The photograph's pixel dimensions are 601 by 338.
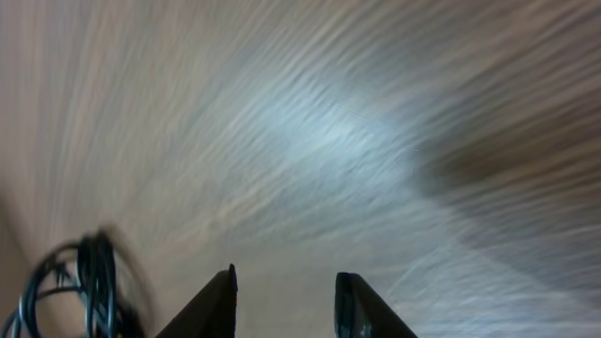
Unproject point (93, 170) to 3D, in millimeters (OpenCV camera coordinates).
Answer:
(-172, 1, 298)

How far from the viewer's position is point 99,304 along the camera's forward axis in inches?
12.80

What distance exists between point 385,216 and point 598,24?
0.073m

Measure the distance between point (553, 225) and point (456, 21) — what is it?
5.5 cm

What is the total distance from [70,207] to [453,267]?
1.323 ft

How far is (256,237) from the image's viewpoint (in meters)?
0.174

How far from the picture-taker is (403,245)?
121mm

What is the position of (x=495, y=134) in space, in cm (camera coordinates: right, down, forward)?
(4.8, -0.9, 9.1)

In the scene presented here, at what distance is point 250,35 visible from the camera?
0.133 meters

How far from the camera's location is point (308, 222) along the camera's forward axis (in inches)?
5.78

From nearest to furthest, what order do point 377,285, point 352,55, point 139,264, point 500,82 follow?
point 500,82 < point 352,55 < point 377,285 < point 139,264

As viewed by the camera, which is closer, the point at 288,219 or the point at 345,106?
the point at 345,106

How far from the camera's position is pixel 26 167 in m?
0.470

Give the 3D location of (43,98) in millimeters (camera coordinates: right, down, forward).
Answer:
(-237, -65, 325)

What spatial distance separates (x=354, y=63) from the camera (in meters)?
0.110

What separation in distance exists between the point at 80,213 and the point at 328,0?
361mm

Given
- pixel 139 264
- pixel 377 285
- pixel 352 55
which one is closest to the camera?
pixel 352 55

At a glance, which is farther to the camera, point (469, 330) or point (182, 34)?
point (182, 34)

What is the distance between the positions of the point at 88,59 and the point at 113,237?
0.161 m

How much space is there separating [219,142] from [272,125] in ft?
0.125

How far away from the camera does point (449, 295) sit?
0.380 ft

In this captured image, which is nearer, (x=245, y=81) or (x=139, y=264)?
(x=245, y=81)

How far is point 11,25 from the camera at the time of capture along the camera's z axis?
0.320m
